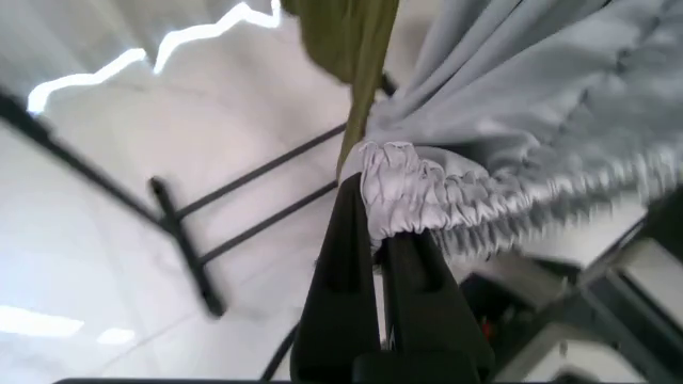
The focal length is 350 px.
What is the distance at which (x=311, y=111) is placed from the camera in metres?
1.047

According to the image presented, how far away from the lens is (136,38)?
3.466 ft

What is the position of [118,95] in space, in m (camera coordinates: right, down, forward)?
(-0.678, -0.298, 1.064)

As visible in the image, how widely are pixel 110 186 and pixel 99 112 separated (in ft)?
2.047

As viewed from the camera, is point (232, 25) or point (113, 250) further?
point (232, 25)

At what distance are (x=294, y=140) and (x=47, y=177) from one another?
2.218ft

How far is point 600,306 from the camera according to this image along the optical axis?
0.348 meters

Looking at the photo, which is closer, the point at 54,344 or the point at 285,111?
the point at 54,344

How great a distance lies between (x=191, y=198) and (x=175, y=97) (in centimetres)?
36.0

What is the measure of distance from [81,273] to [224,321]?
0.376 metres

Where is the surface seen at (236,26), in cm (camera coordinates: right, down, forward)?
(-35.4, -57.3, 119.5)

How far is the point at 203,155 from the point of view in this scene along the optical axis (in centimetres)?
97.6

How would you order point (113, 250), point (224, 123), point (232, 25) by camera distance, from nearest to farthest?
point (113, 250)
point (224, 123)
point (232, 25)

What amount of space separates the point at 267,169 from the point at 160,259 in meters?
0.349

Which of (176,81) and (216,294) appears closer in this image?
(216,294)

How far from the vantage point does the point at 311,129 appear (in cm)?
101.7

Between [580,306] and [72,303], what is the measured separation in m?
0.987

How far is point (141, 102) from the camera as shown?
1.054m

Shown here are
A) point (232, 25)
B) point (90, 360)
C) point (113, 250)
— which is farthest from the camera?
point (232, 25)

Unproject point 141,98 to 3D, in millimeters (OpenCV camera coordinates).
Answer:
(-607, -287, 1062)

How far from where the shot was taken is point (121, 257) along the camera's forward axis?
33.38 inches

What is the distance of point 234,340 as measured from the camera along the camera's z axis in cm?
77.1

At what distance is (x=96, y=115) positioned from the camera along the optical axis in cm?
103.3
